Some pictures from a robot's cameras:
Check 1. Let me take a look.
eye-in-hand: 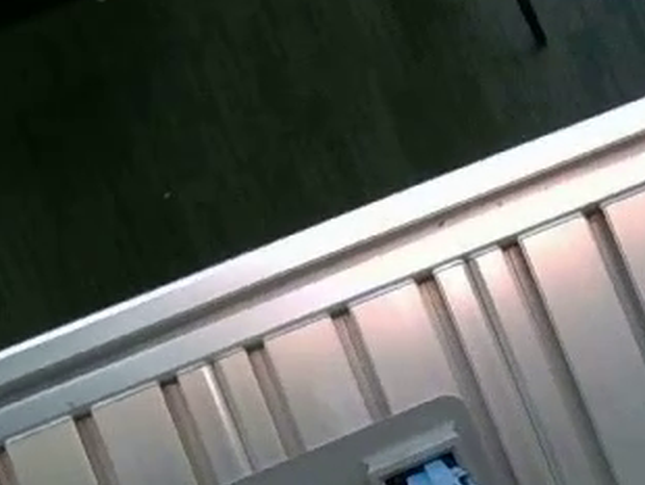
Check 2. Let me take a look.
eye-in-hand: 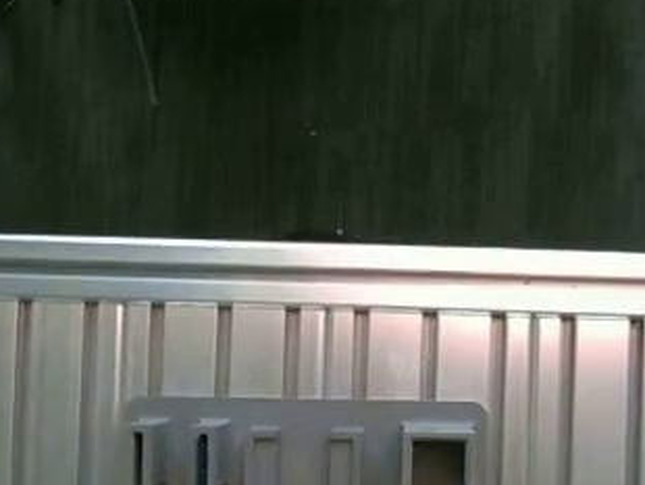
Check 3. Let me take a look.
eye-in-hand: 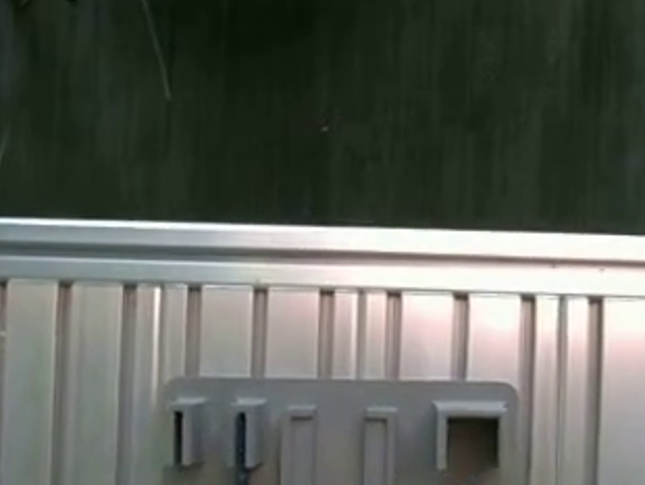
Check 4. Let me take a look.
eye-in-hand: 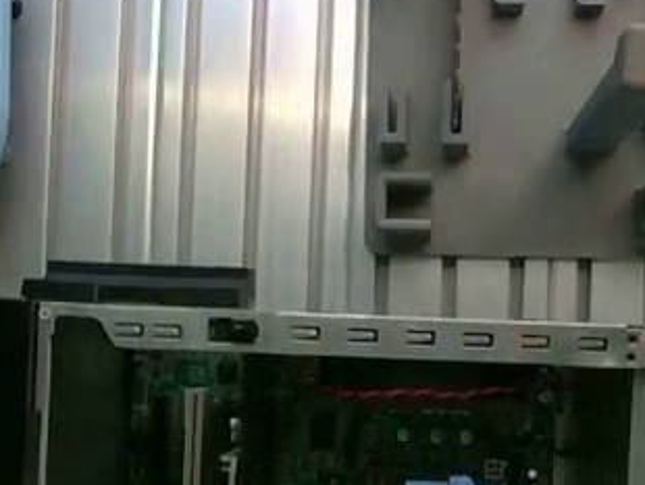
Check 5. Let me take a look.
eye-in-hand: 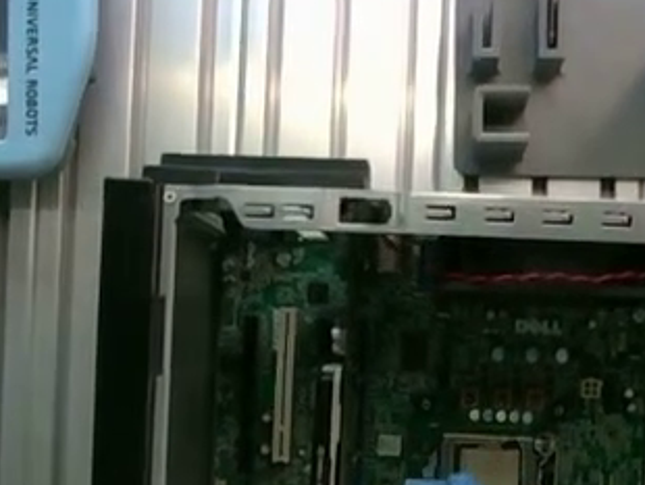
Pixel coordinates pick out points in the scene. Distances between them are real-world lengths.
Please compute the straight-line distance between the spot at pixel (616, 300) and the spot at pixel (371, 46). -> They're about 8.1 inches apart.
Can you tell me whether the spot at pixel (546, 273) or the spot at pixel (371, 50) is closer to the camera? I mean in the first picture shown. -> The closer one is the spot at pixel (546, 273).
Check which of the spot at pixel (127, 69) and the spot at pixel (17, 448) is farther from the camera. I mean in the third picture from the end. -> the spot at pixel (127, 69)
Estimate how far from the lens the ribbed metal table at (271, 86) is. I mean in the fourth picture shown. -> The depth is 20.1 inches.
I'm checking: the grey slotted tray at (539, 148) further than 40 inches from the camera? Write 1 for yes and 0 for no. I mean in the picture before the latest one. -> 0
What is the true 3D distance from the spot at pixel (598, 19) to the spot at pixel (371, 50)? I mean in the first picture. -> I get 13.3 inches.
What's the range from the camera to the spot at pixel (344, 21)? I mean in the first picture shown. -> That's 49.1 inches.
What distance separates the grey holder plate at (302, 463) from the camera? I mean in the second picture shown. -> 18.0 inches or so.
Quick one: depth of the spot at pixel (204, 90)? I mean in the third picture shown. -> The spot at pixel (204, 90) sits about 55.1 inches away.
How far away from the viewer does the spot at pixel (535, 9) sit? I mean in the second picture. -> Close to 52.4 inches.
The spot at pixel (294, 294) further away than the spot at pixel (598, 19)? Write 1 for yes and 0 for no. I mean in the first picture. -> 0
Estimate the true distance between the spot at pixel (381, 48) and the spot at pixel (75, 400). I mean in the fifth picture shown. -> I'd say 10.8 inches.
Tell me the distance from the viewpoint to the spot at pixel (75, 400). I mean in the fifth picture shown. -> Estimated at 19.5 inches.
